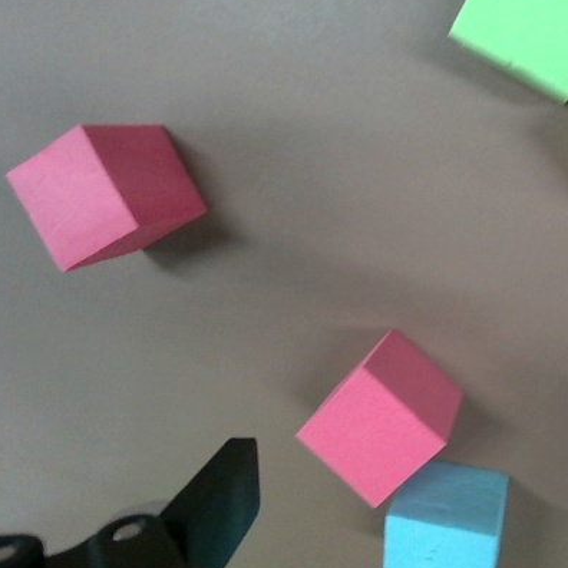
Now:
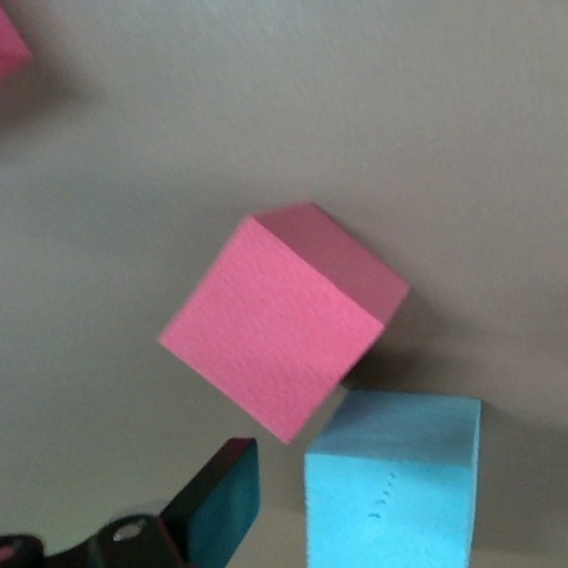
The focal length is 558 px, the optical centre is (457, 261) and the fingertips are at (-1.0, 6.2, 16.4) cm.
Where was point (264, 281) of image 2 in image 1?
[367, 407]
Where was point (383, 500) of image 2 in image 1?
[436, 549]
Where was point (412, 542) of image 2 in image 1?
out of view
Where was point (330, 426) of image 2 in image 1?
[402, 493]
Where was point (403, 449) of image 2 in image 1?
[452, 516]
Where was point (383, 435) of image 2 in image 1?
[438, 503]
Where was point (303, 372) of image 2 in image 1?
[390, 465]
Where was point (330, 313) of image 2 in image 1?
[409, 431]
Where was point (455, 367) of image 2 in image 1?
[490, 452]
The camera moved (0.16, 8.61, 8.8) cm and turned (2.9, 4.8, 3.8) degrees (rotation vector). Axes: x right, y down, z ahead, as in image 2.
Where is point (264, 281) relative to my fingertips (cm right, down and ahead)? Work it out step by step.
Same point in image 1: (367, 407)
Lens distortion: small
Corrected for the turn = (367, 407) rotated by (-2.9, -4.8, -3.8) degrees = (328, 448)
Parallax in y = 448 - 281 = 167 px
Pixels from centre = 448 - 261 = 187 px
Depth = (focal length * move down - pixels from centre * move ahead) / parallax = (558 * 8.61 - 187 * 8.8) / 167 = (4804.38 - 1645.6) / 167 = 3158.78 / 167 = 18.9 cm
Right of the camera = (x - centre x) * depth / focal length = (264 - 457) * 18.9 / 558 = -6.5 cm
Down from the camera = (y - centre y) * depth / focal length = (281 - 261) * 18.9 / 558 = 0.7 cm
From the fingertips = (right, down, depth) - fingertips = (-6.5, 0.7, 18.9) - (-1.0, 6.2, 16.4) = (-5.5, -5.5, 2.5) cm
Between the fingers? no
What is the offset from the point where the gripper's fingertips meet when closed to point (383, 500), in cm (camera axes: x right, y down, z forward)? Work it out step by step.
Same point in image 1: (436, 549)
Lens distortion: small
Corrected for the turn = (436, 549) rotated by (-2.9, -4.8, -3.8) degrees = (409, 590)
Parallax in y = 590 - 500 = 90 px
Pixels from centre = 590 - 261 = 329 px
Depth = (focal length * move down - pixels from centre * move ahead) / parallax = (558 * 8.61 - 329 * 8.8) / 90 = (4804.38 - 2895.2) / 90 = 1909.18 / 90 = 21.2 cm
Right of the camera = (x - centre x) * depth / focal length = (383 - 457) * 21.2 / 558 = -2.8 cm
Down from the camera = (y - centre y) * depth / focal length = (500 - 261) * 21.2 / 558 = 9.1 cm
From the fingertips = (right, down, depth) - fingertips = (-2.8, 9.1, 21.2) - (-1.0, 6.2, 16.4) = (-1.8, 2.9, 4.8) cm
Between the fingers? no
